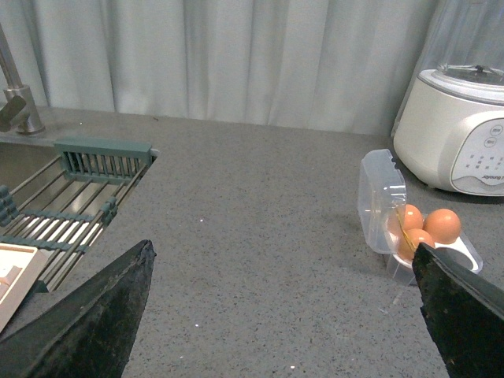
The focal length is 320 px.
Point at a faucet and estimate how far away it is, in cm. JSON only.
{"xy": [20, 113], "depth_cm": 61.5}
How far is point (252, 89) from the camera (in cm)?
71.5
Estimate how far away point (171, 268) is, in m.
0.366
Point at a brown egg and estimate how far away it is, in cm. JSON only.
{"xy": [442, 224], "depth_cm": 38.1}
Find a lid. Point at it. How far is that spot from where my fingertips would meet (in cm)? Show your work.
Where the fingertips would meet: pixel (283, 251), depth ~ 10.2 cm
Lid: pixel (382, 187), depth ~ 31.3 cm
Ahead = object depth - fingertip depth = 31.3 - 10.2 = 21.1 cm
Right of the fingertips ~ 12.0 cm
Down from the fingertips ~ -2.5 cm
Straight-line distance = sqrt(ahead**2 + right**2 + down**2) = sqrt(21.1**2 + 12.0**2 + (-2.5)**2) = 24.4 cm
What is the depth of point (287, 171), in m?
0.578
